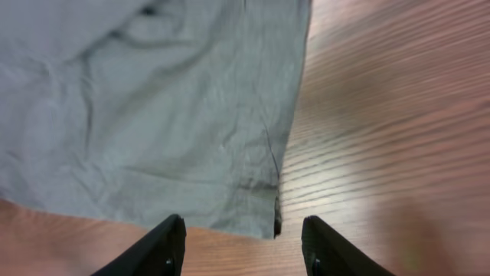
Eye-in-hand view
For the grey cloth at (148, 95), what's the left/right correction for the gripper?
left by 10.7 cm
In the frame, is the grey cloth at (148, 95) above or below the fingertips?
above
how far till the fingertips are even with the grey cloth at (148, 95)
19.9 cm
